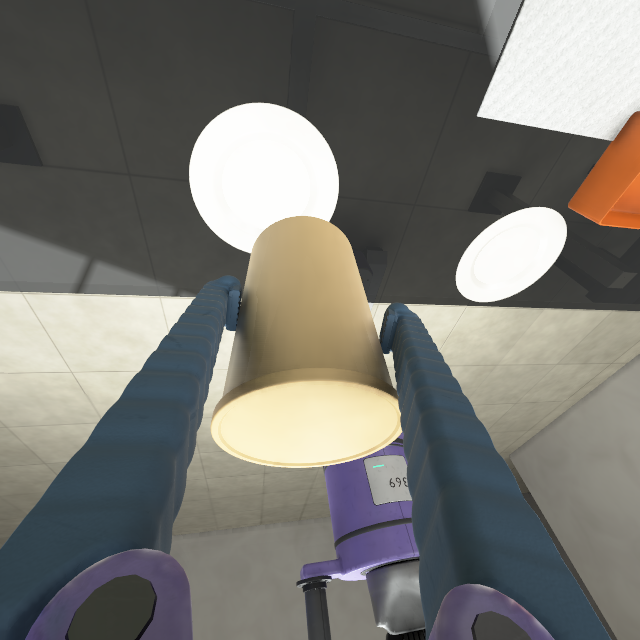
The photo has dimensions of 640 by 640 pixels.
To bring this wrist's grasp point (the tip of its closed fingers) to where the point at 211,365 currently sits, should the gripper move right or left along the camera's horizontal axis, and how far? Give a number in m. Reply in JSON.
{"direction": "left", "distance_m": 0.050}

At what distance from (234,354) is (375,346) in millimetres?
108

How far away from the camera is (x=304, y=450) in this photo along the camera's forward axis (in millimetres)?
252

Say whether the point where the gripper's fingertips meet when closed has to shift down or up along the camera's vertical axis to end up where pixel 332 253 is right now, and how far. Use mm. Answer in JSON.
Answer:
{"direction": "up", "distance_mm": 57}

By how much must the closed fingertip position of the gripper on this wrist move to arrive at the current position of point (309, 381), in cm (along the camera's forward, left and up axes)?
(-12.8, -0.2, -4.3)

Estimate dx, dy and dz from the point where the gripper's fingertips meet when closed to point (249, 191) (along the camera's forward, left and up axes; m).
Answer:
(0.243, 0.120, 0.226)

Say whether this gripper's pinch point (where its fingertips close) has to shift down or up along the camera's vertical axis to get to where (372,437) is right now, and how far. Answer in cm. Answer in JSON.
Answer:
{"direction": "down", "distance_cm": 10.1}

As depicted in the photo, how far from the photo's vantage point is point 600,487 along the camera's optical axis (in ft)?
9.572

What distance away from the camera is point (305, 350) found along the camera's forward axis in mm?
195

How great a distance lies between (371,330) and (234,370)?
110 mm

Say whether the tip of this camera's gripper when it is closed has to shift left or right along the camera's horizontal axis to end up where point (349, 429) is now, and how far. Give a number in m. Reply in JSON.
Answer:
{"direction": "right", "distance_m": 0.030}

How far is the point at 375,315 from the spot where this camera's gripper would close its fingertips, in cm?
159.5

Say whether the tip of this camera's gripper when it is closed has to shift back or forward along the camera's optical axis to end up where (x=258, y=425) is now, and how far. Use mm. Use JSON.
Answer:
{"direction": "back", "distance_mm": 89}

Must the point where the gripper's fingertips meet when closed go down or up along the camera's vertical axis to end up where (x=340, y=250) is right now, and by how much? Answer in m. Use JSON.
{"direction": "up", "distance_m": 0.064}

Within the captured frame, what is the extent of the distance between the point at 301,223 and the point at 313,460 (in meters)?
0.234

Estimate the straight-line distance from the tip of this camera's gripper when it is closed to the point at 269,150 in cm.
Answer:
35.3

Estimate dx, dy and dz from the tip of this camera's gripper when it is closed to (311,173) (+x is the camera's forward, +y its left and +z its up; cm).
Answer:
(23.3, 0.7, 25.4)

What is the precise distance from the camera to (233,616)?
12.360ft

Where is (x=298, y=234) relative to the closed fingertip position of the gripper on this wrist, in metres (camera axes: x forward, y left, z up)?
(0.000, 0.014, 0.079)

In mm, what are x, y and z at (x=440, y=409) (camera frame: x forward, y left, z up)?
(116, -47, -35)
